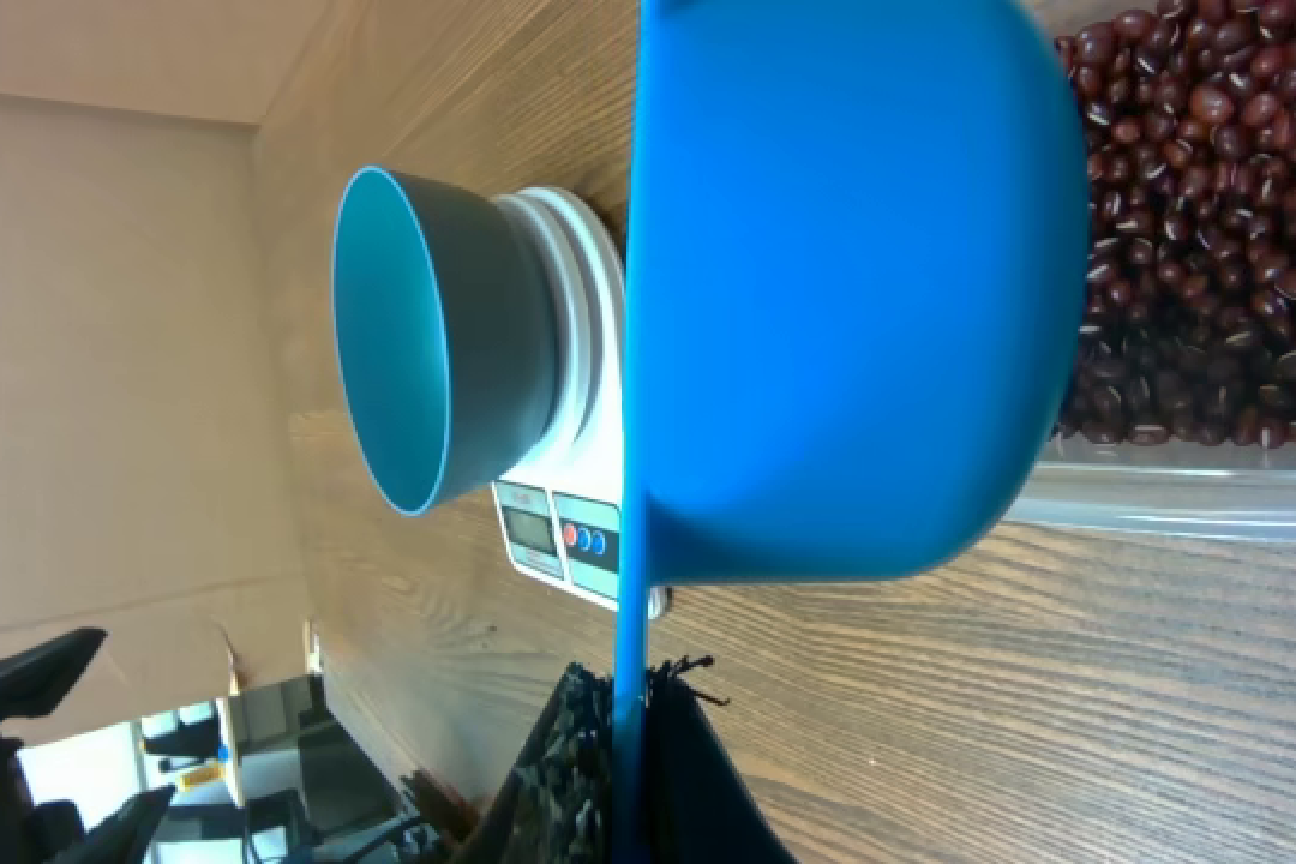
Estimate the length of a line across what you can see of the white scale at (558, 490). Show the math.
Physical span: about 21.9 cm
Opposite edges: (557, 586), (560, 190)
Span in the image = sqrt((560 - 557)^2 + (586 - 190)^2) = 396 px
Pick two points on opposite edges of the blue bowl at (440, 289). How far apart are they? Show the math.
Physical span: about 13.7 cm
Opposite edges: (428, 181), (463, 494)
Span in the image = sqrt((463 - 428)^2 + (494 - 181)^2) = 315 px
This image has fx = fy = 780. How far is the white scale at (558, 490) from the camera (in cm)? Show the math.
Distance from the camera = focal length * physical span / span in the image = 780 * 21.9 / 396 = 43.1 cm
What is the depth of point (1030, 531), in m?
0.23
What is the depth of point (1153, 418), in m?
0.16
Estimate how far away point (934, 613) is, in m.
0.26
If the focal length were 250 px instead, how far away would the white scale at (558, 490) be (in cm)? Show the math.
Distance from the camera = focal length * physical span / span in the image = 250 * 21.9 / 396 = 13.8 cm
